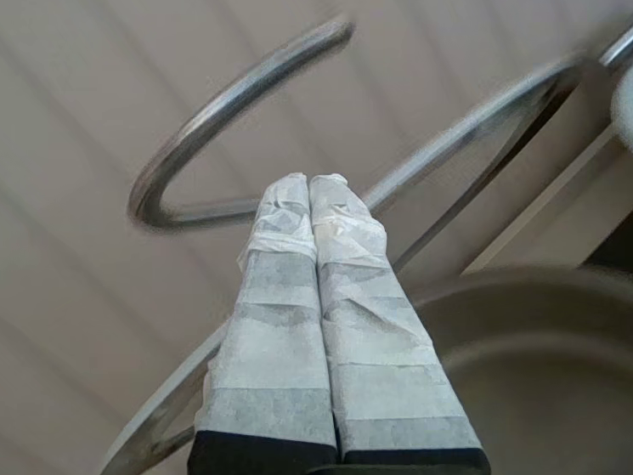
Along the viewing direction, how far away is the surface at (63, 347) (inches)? 17.6
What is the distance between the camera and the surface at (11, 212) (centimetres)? 39.6
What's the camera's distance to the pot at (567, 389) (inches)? 17.0
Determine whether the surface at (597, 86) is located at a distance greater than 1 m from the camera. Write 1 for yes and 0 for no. 0
